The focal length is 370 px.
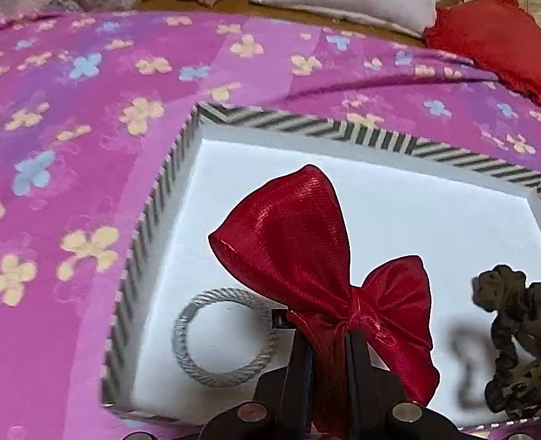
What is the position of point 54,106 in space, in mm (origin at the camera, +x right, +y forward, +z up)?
(-232, 333, 121)

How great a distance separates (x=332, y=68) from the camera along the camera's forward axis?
403 mm

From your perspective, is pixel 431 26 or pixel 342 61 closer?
pixel 342 61

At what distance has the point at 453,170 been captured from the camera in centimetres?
30.1

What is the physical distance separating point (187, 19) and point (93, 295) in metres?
0.465

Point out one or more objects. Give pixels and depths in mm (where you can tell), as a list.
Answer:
- black scrunchie (518, 347)
- silver ring bracelet (223, 344)
- shallow tray (380, 138): 290 mm
- red bow (324, 262): 117 mm
- bed (29, 177): 253 mm

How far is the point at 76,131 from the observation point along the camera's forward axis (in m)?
0.303

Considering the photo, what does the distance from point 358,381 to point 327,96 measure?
1.111 feet

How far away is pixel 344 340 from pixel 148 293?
134 mm

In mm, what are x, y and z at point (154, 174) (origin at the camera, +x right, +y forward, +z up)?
(-90, 276, 35)

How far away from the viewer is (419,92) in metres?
0.427

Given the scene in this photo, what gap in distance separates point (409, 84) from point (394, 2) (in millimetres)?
369

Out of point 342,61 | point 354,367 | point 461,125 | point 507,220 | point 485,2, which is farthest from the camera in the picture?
point 485,2

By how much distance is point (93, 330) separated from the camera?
194 millimetres

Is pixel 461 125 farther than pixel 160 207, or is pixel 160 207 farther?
pixel 461 125

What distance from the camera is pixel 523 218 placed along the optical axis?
293 millimetres

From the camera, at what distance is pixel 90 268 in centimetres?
22.0

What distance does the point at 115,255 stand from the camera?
228 mm
